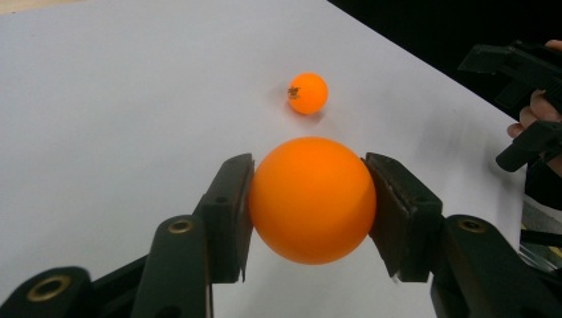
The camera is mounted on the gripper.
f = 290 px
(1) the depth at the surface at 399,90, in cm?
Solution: Around 38.3 centimeters
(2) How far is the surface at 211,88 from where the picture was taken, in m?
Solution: Around 0.278 meters
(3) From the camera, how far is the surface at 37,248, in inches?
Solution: Around 6.3 inches
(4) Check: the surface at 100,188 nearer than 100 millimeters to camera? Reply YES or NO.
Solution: NO
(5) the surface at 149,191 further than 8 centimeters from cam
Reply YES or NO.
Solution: YES
